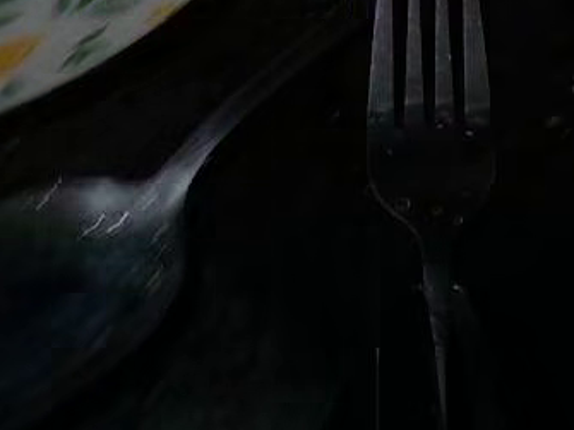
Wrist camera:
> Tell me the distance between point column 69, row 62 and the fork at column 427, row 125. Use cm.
7.4
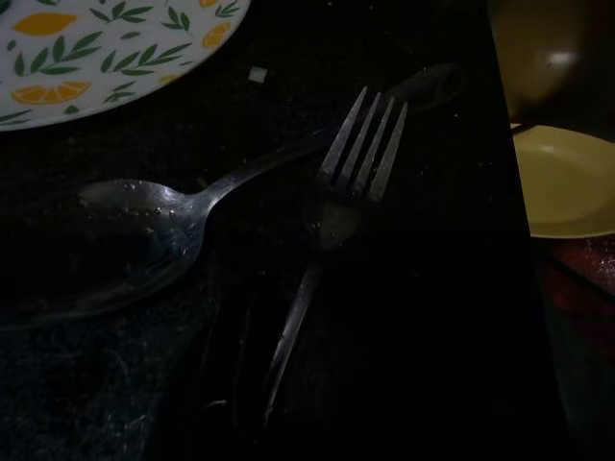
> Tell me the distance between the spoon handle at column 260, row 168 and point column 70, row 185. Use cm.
6.0
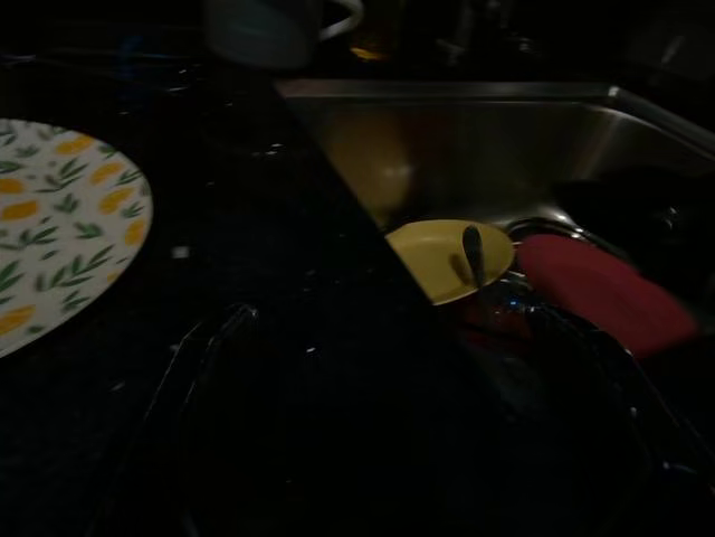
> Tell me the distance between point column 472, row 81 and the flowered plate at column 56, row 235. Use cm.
47.6
